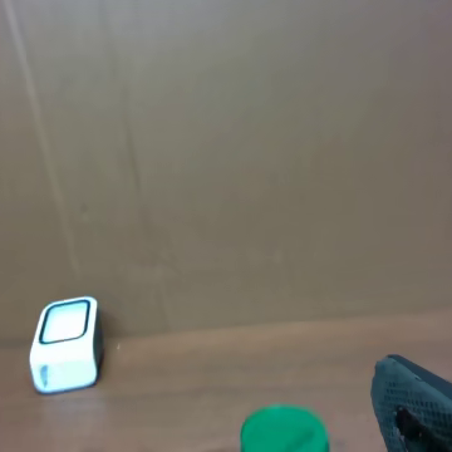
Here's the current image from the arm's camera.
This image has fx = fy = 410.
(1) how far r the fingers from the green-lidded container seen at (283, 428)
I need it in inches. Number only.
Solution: 10.1
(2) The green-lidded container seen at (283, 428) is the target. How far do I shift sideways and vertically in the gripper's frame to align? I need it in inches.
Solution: right by 3.0 and down by 7.8
